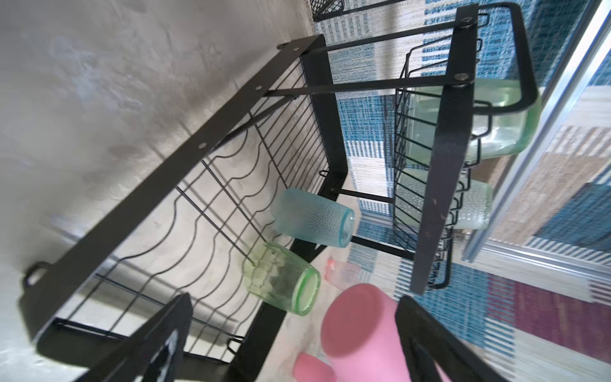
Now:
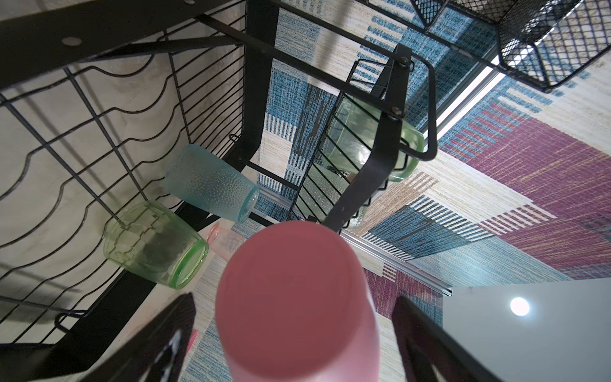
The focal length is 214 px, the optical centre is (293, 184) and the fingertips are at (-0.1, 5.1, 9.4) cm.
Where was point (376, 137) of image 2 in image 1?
[439, 113]
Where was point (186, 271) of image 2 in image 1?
[306, 299]
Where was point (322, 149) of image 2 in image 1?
[400, 150]
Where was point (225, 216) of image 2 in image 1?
[329, 243]
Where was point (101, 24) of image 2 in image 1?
[214, 128]
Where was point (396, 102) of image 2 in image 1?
[461, 68]
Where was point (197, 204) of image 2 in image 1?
[303, 237]
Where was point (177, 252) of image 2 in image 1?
[294, 280]
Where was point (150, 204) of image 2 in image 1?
[268, 244]
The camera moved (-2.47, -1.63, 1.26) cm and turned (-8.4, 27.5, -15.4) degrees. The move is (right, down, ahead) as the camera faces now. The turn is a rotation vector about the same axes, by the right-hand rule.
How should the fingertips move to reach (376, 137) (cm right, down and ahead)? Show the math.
Match in image 1: (439, 113)
Lens distortion: small
Corrected for the turn = (439, 113) rotated by (8.4, -27.5, 15.4) degrees = (337, 117)
Shift in x = 337 - 376 = -39 px
Pixels from centre = 337 - 293 = 44 px
Depth = (focal length × move right - pixels from centre × move ahead) / shift = (214 × (-2.47) - 44 × 1.26) / (-39) = (-528.58 - 55.44) / (-39) = -584.02 / (-39) = 15.0 cm
Right of the camera ≈ 5.8 cm
Down from the camera ≈ -3.1 cm
Offset = (right, down, depth) - fingertips = (5.8, -3.1, 15.0) - (-0.1, 5.1, 9.4) = (5.9, -8.2, 5.6) cm
Between the fingers? no
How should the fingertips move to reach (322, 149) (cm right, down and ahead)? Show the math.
Match in image 1: (400, 150)
Lens distortion: small
Corrected for the turn = (400, 150) rotated by (8.4, -27.5, 15.4) degrees = (300, 137)
Shift in x = 300 - 322 = -22 px
Pixels from centre = 300 - 293 = 7 px
Depth = (focal length × move right - pixels from centre × move ahead) / shift = (214 × (-2.47) - 7 × 1.26) / (-22) = (-528.58 - 8.82) / (-22) = -537.4 / (-22) = 24.4 cm
Right of the camera ≈ 3.4 cm
Down from the camera ≈ -3.8 cm
Offset = (right, down, depth) - fingertips = (3.4, -3.8, 24.4) - (-0.1, 5.1, 9.4) = (3.5, -8.9, 15.0) cm
Between the fingers? no
